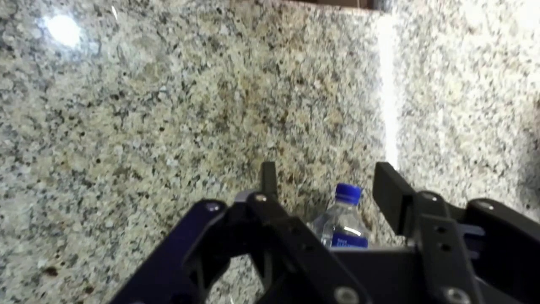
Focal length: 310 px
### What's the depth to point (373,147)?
Approximately 0.444 meters.

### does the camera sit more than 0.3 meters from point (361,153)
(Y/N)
Y.

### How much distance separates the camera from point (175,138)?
Approximately 0.365 meters.

